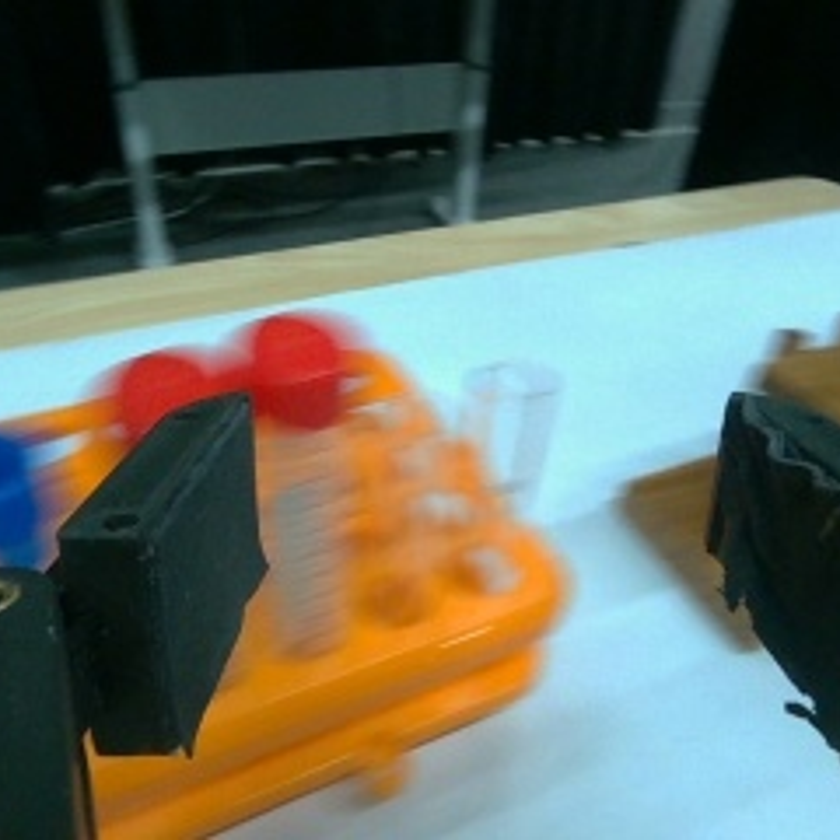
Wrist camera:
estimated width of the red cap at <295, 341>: 15 mm
